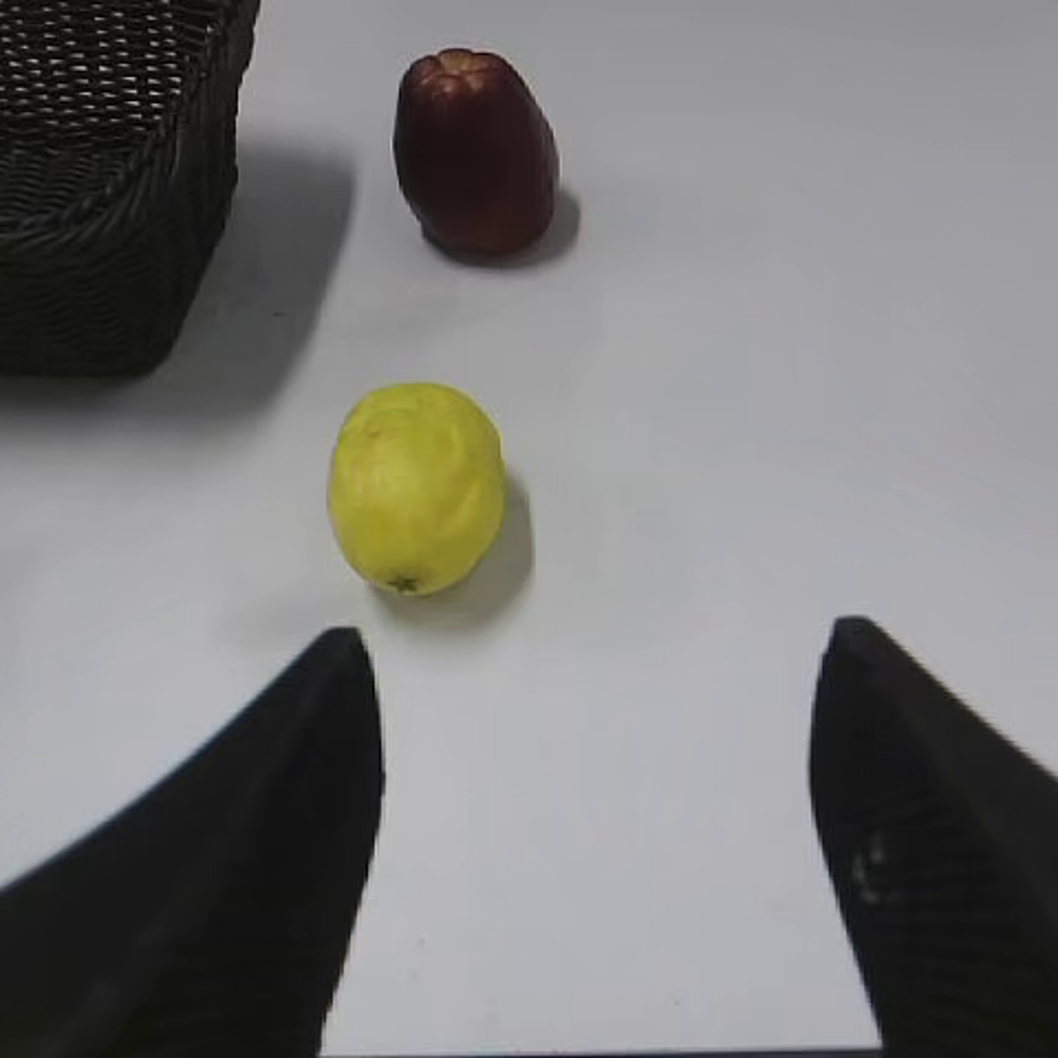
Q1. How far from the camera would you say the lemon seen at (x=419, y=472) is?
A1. It's roughly 0.331 meters from the lens.

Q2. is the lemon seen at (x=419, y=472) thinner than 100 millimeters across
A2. yes

